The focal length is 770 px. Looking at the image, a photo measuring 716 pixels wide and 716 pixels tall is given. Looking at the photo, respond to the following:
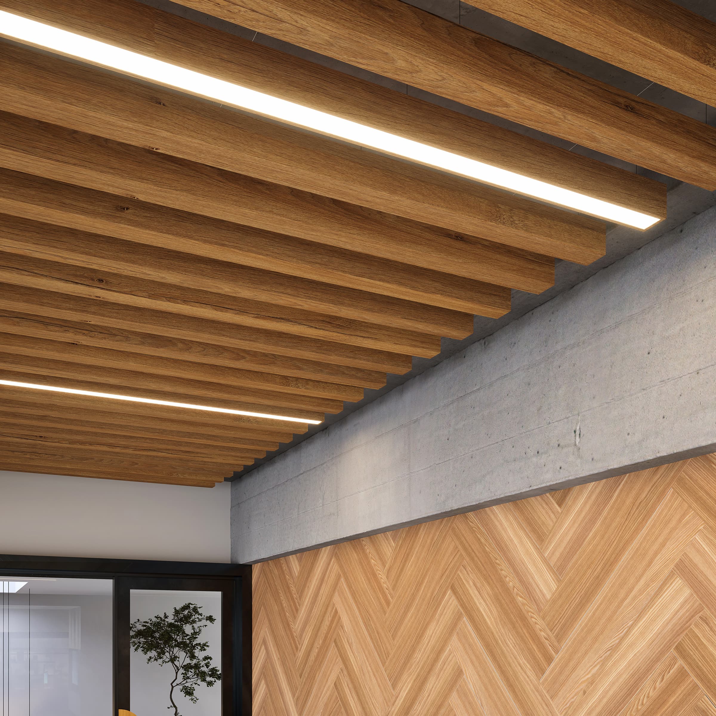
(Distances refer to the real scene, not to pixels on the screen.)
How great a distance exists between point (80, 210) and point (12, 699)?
5.54 metres

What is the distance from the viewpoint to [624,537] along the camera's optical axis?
11.2ft

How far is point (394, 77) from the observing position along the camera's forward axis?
218 centimetres

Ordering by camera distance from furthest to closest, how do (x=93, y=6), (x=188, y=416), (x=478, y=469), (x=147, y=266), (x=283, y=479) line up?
(x=283, y=479), (x=188, y=416), (x=478, y=469), (x=147, y=266), (x=93, y=6)

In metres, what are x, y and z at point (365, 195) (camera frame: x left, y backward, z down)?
(-0.03, -2.74, -0.58)

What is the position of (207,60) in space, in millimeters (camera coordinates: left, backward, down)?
(413, -2119, -819)

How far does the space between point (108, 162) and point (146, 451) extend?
13.5 feet

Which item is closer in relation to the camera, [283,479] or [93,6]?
[93,6]

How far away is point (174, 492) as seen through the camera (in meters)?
7.66

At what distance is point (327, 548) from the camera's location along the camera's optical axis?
20.3 ft

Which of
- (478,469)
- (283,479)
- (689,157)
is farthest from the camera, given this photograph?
(283,479)

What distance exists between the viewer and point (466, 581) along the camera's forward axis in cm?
442

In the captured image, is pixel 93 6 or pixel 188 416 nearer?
pixel 93 6

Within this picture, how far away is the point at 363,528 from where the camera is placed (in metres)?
5.38

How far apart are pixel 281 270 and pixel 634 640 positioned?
217 centimetres

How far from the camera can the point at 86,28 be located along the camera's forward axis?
200cm

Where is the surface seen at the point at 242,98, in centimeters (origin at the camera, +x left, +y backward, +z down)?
(33, -219, -74)

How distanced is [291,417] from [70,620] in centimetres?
327

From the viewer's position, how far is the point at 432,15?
209 cm

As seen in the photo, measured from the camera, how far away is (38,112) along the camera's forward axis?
2.30 meters

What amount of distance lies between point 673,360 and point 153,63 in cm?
224

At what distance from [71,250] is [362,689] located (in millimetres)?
3731

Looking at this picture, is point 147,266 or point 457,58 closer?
point 457,58
